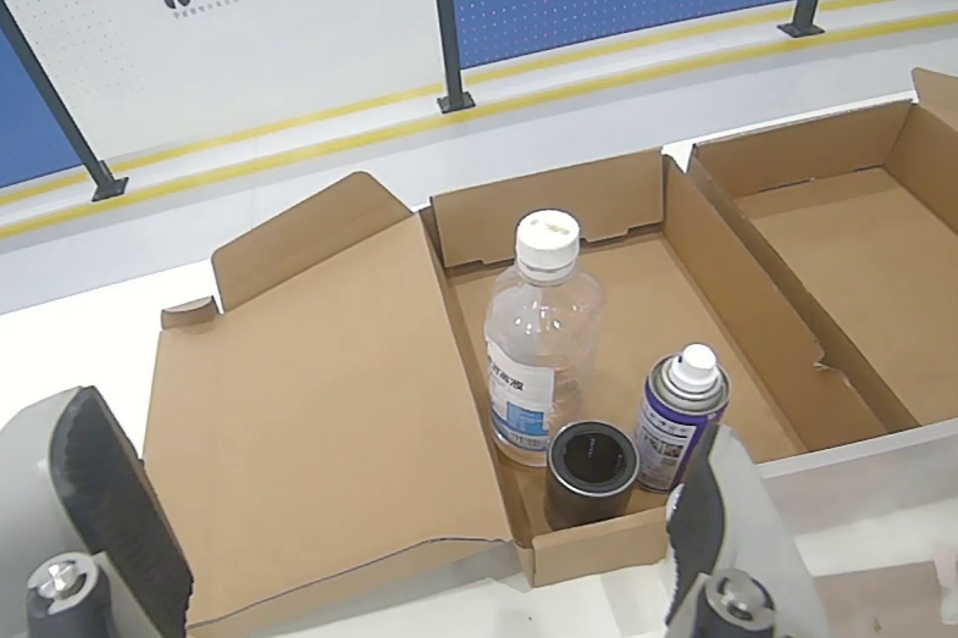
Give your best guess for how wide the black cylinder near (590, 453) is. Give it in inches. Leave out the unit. 1.9
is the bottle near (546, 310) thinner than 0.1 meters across yes
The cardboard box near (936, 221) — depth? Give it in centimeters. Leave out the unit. 48.3
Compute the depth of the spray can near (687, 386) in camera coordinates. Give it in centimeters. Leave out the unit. 30.9
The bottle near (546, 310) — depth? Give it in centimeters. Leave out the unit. 30.0
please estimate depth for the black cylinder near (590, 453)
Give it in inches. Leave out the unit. 13.5
